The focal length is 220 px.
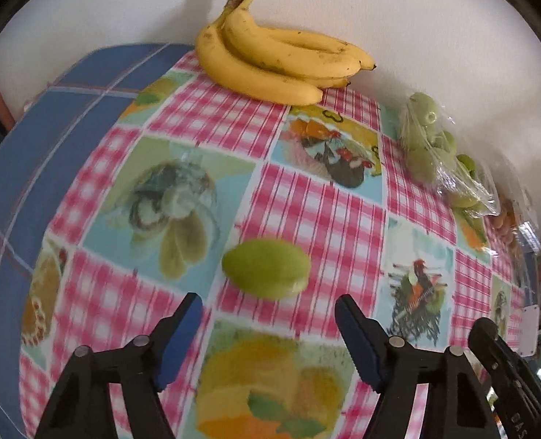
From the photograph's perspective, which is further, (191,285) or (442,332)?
(442,332)

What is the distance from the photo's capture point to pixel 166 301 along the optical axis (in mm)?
132

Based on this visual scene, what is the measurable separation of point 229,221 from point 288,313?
0.257 feet

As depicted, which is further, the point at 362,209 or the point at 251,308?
the point at 362,209

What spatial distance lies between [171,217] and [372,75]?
320 mm

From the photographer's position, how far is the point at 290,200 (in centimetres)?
17.9

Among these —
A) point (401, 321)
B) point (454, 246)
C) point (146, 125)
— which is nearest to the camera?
point (401, 321)

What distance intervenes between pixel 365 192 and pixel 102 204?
0.234 metres

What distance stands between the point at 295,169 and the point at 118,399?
9.36 inches

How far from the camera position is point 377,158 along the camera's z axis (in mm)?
226

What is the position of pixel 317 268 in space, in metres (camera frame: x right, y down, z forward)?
(0.035, 0.037, 0.163)

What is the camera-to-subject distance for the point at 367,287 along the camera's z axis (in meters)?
0.165

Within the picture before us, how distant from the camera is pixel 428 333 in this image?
0.518 feet

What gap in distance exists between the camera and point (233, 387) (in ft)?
0.387

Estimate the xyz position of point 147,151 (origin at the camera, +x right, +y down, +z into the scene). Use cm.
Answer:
(-10.9, -6.2, 17.2)

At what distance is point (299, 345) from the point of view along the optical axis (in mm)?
138

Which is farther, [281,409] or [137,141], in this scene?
[137,141]

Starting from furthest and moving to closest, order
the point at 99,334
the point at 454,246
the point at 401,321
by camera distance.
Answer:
the point at 454,246, the point at 401,321, the point at 99,334

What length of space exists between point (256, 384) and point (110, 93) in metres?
0.348

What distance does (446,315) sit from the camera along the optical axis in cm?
16.9

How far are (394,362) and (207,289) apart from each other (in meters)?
0.121

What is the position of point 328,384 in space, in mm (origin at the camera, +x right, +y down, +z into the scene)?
(44, 121, 129)

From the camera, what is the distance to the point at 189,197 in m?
0.164
